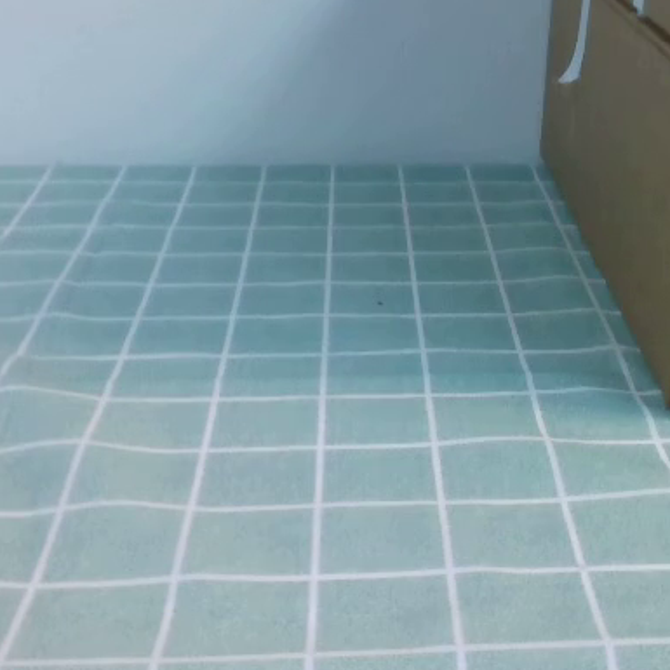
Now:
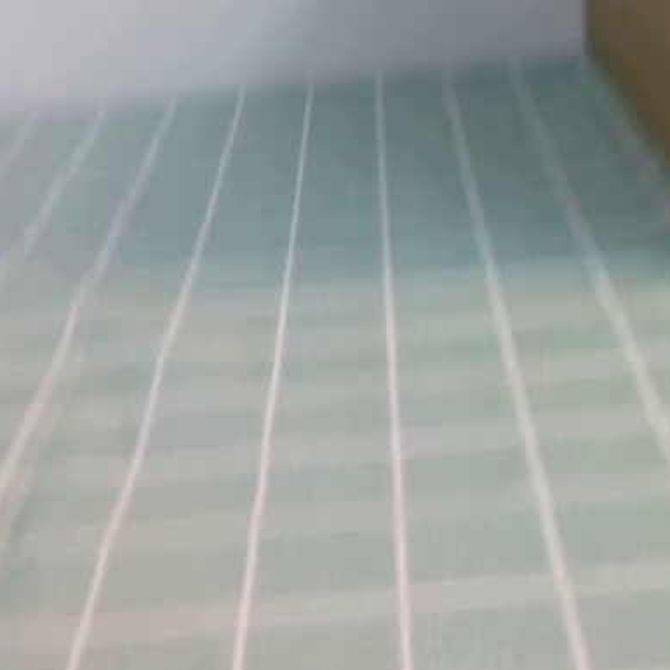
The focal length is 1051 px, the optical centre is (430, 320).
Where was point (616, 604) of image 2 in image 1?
out of view
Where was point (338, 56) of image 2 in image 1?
[295, 144]
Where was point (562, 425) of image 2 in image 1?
[486, 563]
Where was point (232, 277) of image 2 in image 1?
[164, 366]
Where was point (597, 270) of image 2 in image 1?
[533, 400]
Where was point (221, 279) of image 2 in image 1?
[153, 366]
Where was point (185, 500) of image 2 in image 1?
[89, 610]
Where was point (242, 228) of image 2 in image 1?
[180, 314]
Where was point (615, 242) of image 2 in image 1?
[552, 371]
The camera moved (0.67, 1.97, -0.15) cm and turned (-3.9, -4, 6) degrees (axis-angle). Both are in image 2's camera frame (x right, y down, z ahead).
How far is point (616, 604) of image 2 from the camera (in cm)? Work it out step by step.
Same point in image 1: out of view, so can't triangulate
Depth by eye ~ 31.2 cm
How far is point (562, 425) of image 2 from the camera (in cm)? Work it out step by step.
Same point in image 1: (486, 563)
Lens distortion: small
Corrected for the turn = (486, 563) rotated by (3.9, 4, -6) degrees = (580, 479)
Parallax in y = 479 - 425 = 54 px
Pixels from centre = 479 - 320 = 159 px
Depth = (focal length * move down - pixels from centre * move ahead) / parallax = (1051 * 1.97 - 159 * (-0.15)) / 54 = (2070.47 - (-23.85)) / 54 = 2094.32 / 54 = 38.8 cm
